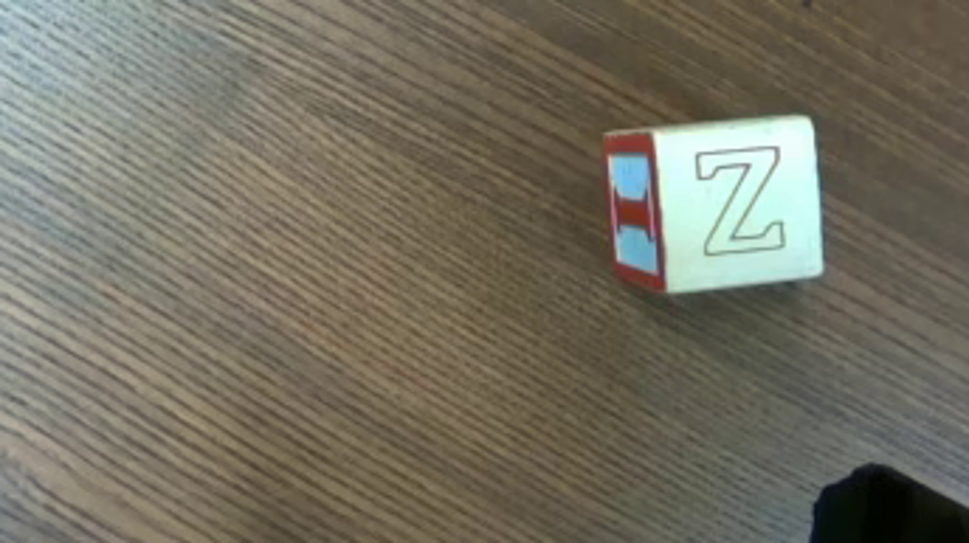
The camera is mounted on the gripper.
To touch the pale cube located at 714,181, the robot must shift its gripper 0.06 m right, 0.00 m up and 0.08 m forward.
